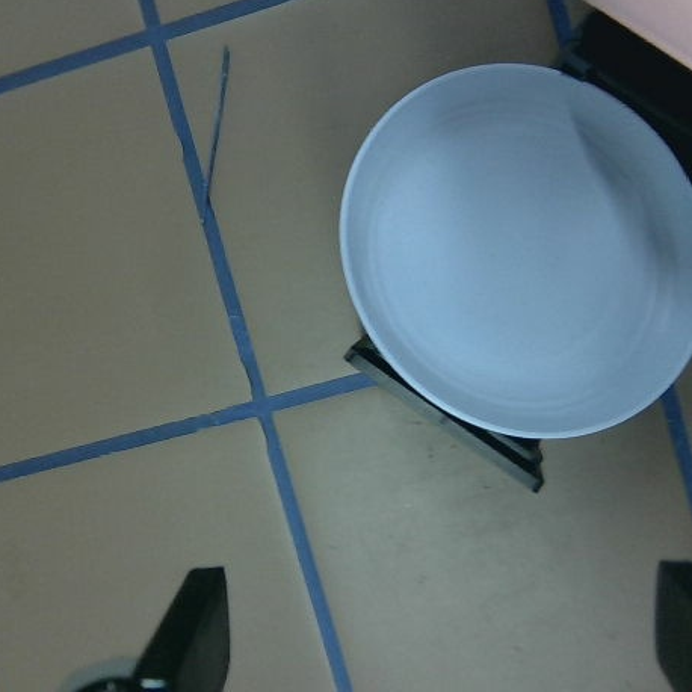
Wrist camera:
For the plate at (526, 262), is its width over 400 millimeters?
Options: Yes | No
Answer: No
